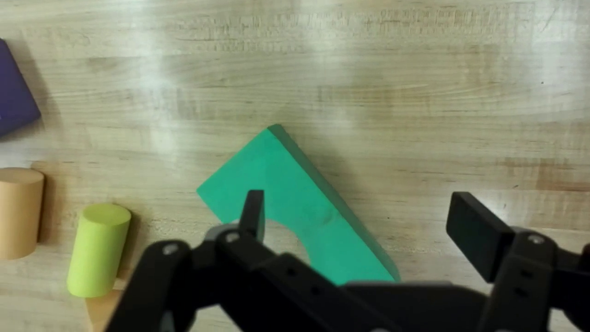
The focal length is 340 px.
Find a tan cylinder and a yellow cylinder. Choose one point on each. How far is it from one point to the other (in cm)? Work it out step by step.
Tan cylinder: pixel (18, 214), depth ≈ 30.4 cm
Yellow cylinder: pixel (99, 251), depth ≈ 29.1 cm
Offset across the image ≈ 8.6 cm
Depth offset = 30.4 − 29.1 = 1.3 cm
Total distance = √(offset across the image² + depth offset²) = √(8.6² + 1.3²) = 8.7 cm
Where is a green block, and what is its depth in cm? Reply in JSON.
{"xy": [295, 185], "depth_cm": 24.3}
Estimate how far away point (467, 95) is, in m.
0.245
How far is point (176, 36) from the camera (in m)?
0.276
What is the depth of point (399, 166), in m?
0.264
